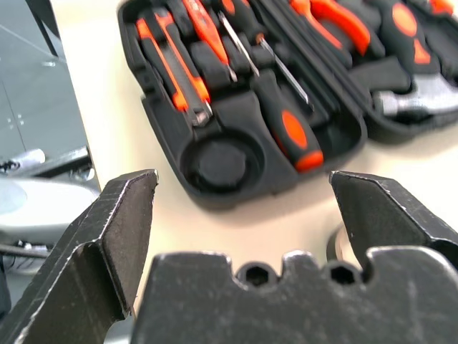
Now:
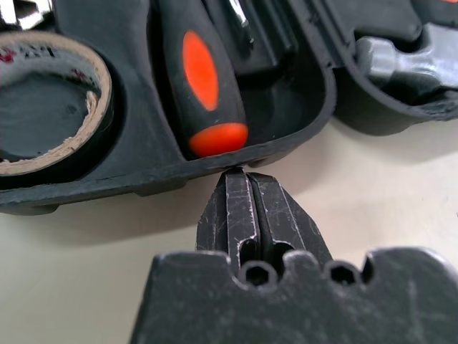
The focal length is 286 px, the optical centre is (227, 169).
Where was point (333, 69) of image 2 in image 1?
[363, 117]
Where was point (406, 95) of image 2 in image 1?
[409, 120]
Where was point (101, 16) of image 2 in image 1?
[238, 111]
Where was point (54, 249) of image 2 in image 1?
[238, 227]
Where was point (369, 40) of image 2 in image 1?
[379, 94]
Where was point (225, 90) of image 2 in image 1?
[308, 136]
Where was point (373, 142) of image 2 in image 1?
[395, 150]
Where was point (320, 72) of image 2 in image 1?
[356, 120]
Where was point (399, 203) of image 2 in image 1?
[418, 181]
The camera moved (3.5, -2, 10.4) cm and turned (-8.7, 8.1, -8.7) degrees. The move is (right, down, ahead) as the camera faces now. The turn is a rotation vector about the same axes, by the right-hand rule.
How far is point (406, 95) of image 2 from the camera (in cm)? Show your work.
Match in image 1: (409, 120)
Lens distortion: small
Without the rotation = (409, 120) rotated by (8.7, -8.1, 8.7) degrees = (369, 104)
Parallax in x = 369 - 406 = -37 px
Pixels from centre = 369 - 227 = 142 px
Depth = (focal length * move right - pixels from centre * move ahead) / parallax = (286 * 3.5 - 142 * 10.4) / (-37) = (1001 - 1476.8) / (-37) = -475.8 / (-37) = 12.9 cm
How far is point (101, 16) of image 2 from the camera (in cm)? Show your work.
Match in image 1: (238, 111)
Lens distortion: small
Without the rotation = (238, 111) rotated by (8.7, -8.1, 8.7) degrees = (210, 63)
Parallax in x = 210 - 101 = 109 px
Pixels from centre = 210 - 227 = -17 px
Depth = (focal length * move right - pixels from centre * move ahead) / parallax = (286 * 3.5 - (-17) * 10.4) / 109 = (1001 - (-176.8)) / 109 = 1177.8 / 109 = 10.8 cm
